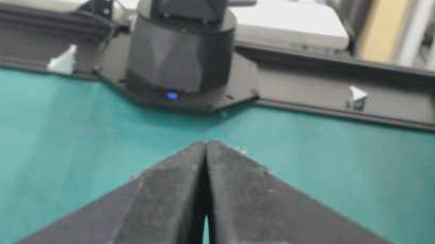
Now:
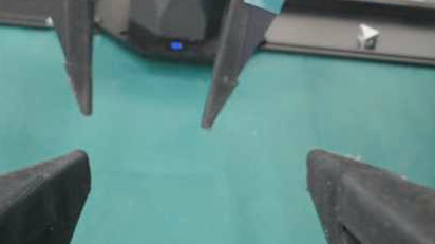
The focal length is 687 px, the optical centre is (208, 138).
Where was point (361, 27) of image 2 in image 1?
[351, 89]
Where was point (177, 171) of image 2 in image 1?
hidden
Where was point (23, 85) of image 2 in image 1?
[21, 126]
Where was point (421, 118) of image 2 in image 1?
[406, 179]
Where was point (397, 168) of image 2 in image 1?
[381, 226]
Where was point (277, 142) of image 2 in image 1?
hidden
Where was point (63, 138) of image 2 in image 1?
[58, 180]
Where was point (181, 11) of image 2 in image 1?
[178, 63]
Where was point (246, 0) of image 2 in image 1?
moved
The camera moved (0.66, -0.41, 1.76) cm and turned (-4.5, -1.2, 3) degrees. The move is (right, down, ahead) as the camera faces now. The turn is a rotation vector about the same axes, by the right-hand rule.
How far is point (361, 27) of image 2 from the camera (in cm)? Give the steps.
Same point in image 1: (351, 89)
Lens distortion: small
With the camera's turn undone = (351, 89) rotated by (4.5, 1.2, -3) degrees = (363, 26)
Disparity in x = 363 - 361 = 2 px, too small to triangulate
Depth: about 82.6 cm
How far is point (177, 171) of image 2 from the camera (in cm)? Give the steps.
Same point in image 1: hidden, so can't triangulate
Depth: about 59.5 cm
